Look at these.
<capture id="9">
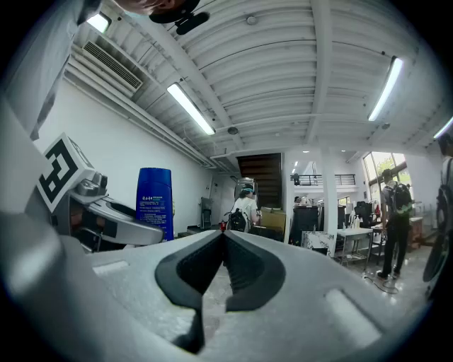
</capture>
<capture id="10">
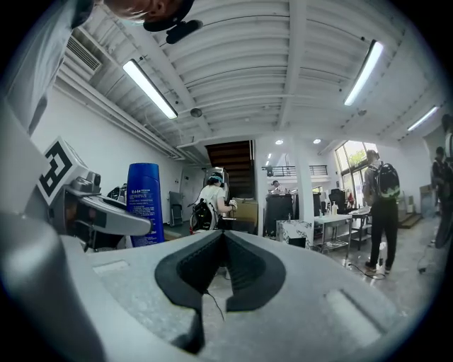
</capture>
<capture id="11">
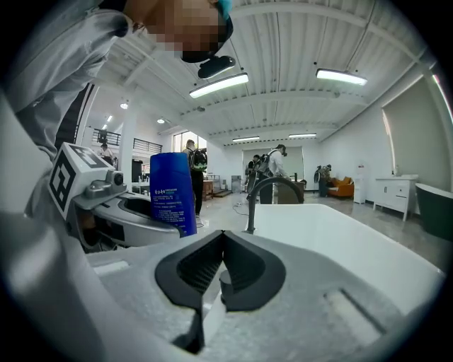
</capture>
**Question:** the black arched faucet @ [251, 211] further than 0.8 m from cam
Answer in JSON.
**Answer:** {"estimate": false}

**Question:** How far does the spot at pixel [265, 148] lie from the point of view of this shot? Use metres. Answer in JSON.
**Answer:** {"estimate_m": 4.68}

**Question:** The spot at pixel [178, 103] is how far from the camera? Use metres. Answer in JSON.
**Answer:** {"estimate_m": 2.44}

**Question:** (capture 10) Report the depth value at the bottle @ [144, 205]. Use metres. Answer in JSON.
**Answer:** {"estimate_m": 0.13}

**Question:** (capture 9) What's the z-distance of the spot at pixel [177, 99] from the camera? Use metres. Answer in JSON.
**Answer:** {"estimate_m": 1.36}

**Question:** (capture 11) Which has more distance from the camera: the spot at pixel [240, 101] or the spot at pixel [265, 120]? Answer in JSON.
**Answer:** {"estimate": "spot at pixel [265, 120]"}

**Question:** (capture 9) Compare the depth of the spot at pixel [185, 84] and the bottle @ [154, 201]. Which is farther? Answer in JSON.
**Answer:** {"estimate": "spot at pixel [185, 84]"}

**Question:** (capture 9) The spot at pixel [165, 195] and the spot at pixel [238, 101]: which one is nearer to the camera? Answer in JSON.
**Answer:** {"estimate": "spot at pixel [165, 195]"}

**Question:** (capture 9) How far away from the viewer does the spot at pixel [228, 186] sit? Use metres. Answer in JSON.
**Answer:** {"estimate_m": 4.63}

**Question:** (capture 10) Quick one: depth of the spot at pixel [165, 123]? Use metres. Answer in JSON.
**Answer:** {"estimate_m": 2.27}

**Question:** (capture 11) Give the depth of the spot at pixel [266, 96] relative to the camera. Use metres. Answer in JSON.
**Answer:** {"estimate_m": 2.09}

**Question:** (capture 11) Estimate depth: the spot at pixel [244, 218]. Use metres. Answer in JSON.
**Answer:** {"estimate_m": 2.16}

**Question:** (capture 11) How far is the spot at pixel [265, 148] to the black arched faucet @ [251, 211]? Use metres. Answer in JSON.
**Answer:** {"estimate_m": 4.86}

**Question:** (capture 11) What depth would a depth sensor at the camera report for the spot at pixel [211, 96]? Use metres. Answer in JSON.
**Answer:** {"estimate_m": 2.29}

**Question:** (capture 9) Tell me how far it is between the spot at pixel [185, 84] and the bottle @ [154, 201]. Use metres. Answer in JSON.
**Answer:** {"estimate_m": 2.09}

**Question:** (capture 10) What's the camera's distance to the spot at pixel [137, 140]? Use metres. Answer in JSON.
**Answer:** {"estimate_m": 2.25}

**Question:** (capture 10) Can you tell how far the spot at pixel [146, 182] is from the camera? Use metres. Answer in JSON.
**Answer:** {"estimate_m": 0.14}

